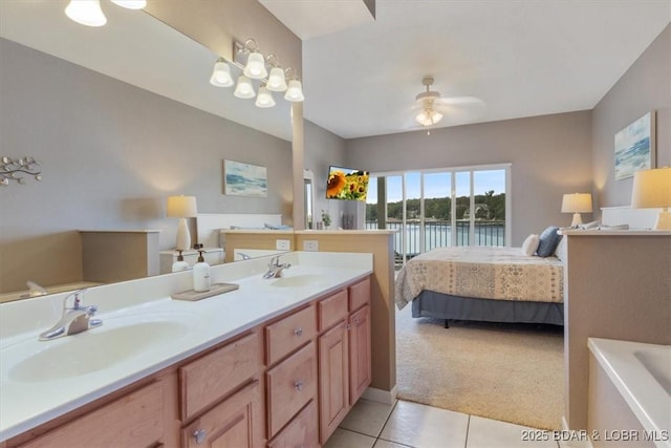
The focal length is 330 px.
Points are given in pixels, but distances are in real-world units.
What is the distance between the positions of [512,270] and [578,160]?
10.9 feet

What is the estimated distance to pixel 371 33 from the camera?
2857mm

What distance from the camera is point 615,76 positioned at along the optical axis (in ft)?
12.4

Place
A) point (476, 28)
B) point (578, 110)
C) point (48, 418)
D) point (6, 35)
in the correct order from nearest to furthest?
1. point (48, 418)
2. point (6, 35)
3. point (476, 28)
4. point (578, 110)

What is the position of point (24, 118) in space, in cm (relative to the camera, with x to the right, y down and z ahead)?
(-94, -32, 99)

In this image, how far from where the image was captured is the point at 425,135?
6.14 m

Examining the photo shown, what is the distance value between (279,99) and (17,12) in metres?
1.44

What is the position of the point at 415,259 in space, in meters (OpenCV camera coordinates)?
(0.84, 0.37, 3.42)

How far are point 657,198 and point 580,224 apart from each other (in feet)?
8.70

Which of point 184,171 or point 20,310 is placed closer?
point 20,310

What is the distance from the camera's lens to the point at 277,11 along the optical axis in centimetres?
226

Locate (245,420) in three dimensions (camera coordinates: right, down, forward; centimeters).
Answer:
(-29, 63, 106)

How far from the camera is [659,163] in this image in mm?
3064

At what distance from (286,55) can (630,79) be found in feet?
12.4

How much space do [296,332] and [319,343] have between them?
214 millimetres

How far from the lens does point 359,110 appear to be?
16.2 feet

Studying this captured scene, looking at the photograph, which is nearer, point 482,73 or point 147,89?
point 147,89

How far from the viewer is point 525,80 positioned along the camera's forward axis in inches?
153

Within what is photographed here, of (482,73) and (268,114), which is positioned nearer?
(268,114)

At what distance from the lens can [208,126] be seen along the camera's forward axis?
1.67m

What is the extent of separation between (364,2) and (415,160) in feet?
14.0

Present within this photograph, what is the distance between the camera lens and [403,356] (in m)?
2.68

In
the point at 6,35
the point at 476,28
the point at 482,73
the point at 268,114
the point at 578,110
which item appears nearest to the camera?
the point at 6,35
